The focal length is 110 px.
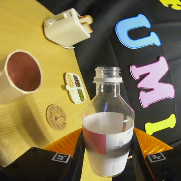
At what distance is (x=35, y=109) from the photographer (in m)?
0.24

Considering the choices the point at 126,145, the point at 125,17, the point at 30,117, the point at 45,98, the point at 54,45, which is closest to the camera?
the point at 126,145

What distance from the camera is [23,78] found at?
162 millimetres

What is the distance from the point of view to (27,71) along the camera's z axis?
0.16 m

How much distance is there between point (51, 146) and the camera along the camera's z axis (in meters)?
0.09

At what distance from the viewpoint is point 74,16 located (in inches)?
13.13

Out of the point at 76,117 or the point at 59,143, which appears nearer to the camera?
the point at 59,143

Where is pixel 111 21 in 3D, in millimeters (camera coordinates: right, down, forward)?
(133, -588, 634)

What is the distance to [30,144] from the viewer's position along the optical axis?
17.3 centimetres

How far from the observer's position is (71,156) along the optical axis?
0.261ft

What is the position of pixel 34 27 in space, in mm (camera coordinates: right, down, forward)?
(-245, -279, 319)

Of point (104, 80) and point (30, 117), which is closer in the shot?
point (104, 80)

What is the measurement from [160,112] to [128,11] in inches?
37.60

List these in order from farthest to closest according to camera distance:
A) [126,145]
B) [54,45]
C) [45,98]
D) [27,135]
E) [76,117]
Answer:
[54,45] → [76,117] → [45,98] → [27,135] → [126,145]

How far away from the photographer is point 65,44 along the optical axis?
502 millimetres

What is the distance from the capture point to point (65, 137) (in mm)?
117

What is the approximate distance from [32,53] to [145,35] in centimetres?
72.0

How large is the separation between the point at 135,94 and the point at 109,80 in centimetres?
65.9

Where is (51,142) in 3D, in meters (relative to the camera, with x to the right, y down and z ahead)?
(-0.104, 0.146, 0.228)

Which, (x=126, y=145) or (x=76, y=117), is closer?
(x=126, y=145)

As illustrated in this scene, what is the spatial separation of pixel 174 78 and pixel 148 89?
0.24 meters

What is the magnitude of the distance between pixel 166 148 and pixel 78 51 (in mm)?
779

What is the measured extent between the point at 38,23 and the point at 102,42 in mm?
470
